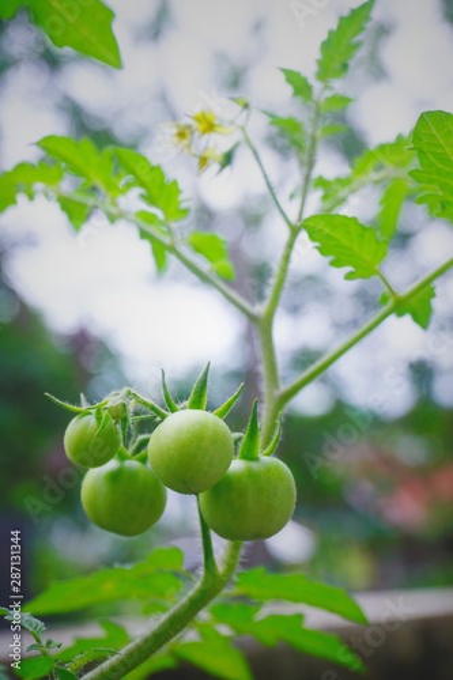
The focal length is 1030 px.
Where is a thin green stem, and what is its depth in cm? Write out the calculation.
Location: (170, 248)
Endpoints: (56, 191), (255, 312)
Apparent span = √((255 − 56)² + (312 − 191)²) = 233 px
Real span ≈ 10.5 cm
Depth = focal length × real span / apparent span = 1030 × 10.5 / 233 = 46.4 cm
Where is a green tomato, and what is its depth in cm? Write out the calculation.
Location: (250, 499)
Endpoints: (207, 524), (291, 476)
Apparent span = √((291 − 207)² + (524 − 476)²) = 97 px
Real span ≈ 3.3 cm
Depth = focal length × real span / apparent span = 1030 × 3.3 / 97 = 35.0 cm
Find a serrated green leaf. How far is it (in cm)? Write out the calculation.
Location: (114, 585)
Endpoints: (27, 605), (181, 569)
Apparent span = √((181 − 27)² + (605 − 569)²) = 158 px
Real span ≈ 6.8 cm
Depth = focal length × real span / apparent span = 1030 × 6.8 / 158 = 44.3 cm
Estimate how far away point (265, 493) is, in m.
0.350
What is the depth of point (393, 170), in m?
0.487
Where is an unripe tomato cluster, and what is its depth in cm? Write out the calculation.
Location: (178, 471)
Endpoints: (70, 457), (293, 495)
Apparent span = √((293 − 70)² + (495 − 457)²) = 226 px
Real span ≈ 7.7 cm
Depth = focal length × real span / apparent span = 1030 × 7.7 / 226 = 35.1 cm
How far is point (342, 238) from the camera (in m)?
0.399
